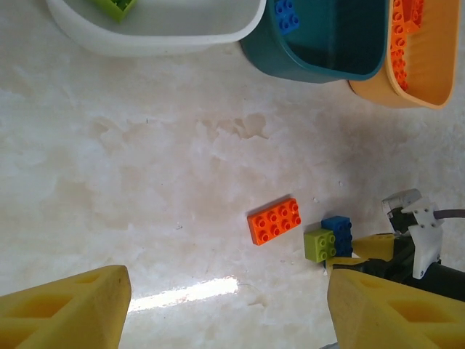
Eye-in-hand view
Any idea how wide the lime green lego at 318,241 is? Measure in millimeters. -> 36 mm
